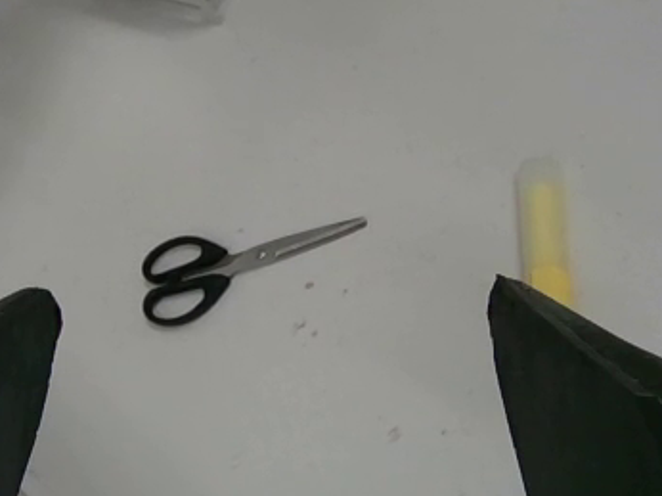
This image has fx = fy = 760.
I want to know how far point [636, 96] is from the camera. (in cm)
45.1
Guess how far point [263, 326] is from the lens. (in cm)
47.0
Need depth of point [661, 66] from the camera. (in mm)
454
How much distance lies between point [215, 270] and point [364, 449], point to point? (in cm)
15.7
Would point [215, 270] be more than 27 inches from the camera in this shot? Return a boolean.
False
